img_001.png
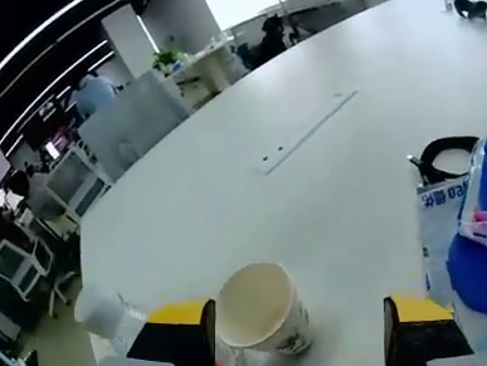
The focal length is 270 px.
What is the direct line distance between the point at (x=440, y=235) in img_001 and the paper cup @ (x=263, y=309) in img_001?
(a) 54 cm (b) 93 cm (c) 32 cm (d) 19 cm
d

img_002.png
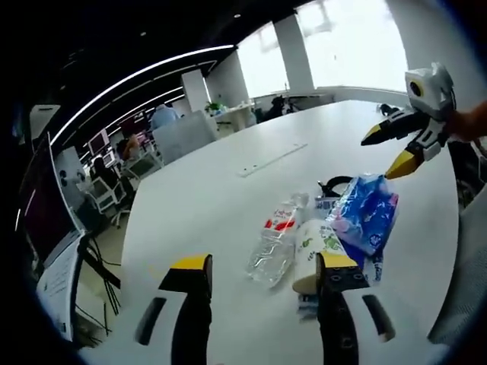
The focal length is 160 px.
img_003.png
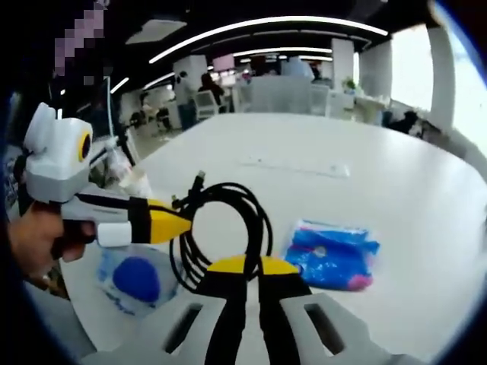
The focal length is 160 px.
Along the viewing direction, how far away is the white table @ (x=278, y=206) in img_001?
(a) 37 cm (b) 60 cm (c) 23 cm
a

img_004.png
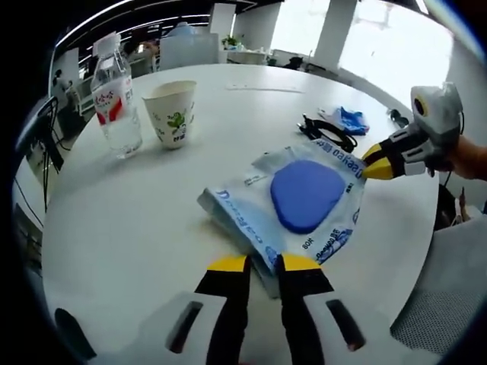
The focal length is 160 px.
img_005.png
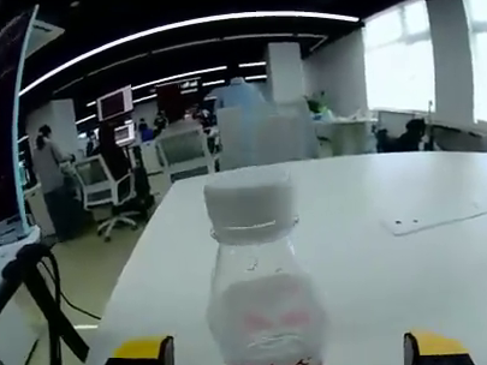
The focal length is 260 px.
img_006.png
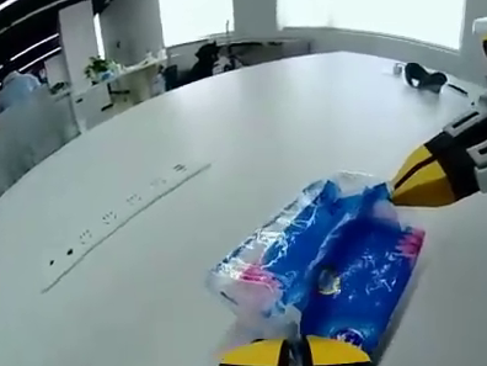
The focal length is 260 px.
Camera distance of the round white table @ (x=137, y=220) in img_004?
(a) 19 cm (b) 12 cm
b

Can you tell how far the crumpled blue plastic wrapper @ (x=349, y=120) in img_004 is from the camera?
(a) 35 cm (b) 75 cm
a

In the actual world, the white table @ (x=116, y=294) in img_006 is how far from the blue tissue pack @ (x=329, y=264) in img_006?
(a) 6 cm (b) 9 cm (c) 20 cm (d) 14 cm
c

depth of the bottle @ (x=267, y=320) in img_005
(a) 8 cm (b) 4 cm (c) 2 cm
a

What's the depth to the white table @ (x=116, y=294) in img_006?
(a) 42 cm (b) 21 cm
b

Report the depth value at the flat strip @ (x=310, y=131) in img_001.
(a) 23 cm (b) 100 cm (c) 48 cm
c

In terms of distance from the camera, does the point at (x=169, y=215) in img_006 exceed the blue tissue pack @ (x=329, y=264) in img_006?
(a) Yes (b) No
a

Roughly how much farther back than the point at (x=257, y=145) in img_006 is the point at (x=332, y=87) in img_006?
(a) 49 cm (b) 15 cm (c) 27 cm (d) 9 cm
c

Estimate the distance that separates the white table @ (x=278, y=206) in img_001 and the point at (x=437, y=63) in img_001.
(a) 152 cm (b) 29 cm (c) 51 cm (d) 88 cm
c

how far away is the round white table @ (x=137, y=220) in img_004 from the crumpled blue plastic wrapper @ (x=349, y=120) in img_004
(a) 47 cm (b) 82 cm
a

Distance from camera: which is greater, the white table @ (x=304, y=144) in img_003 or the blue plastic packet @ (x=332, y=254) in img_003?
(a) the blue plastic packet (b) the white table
b

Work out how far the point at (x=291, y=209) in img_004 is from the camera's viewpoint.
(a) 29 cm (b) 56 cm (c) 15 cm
c

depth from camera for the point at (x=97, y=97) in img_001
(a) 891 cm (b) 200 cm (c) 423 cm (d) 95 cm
b

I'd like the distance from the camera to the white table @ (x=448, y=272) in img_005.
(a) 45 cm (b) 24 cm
b

